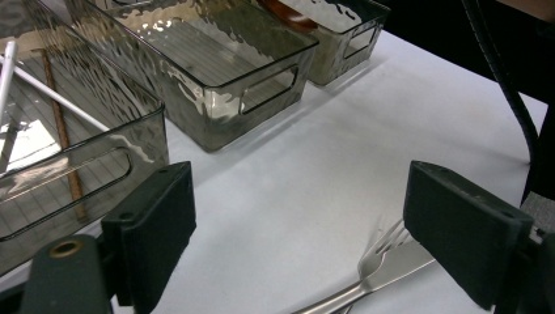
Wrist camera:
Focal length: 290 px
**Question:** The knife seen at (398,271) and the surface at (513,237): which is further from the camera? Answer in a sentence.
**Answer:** Of the knife seen at (398,271) and the surface at (513,237), the one with the larger depth is the knife seen at (398,271).

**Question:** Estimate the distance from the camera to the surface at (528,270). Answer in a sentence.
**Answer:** Along the camera's viewing axis, the surface at (528,270) is 6.1 cm out.

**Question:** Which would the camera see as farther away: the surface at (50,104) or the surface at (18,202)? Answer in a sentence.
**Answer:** Between the surface at (50,104) and the surface at (18,202), the object deeper in the scene is the surface at (50,104).

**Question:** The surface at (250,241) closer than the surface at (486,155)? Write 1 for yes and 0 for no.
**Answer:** 1

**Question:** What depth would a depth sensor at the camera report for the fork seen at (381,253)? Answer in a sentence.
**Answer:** Along the camera's viewing axis, the fork seen at (381,253) is 23.2 cm out.

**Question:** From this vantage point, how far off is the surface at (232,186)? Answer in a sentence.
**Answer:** Measured from the camera, the surface at (232,186) is 25.4 cm away.

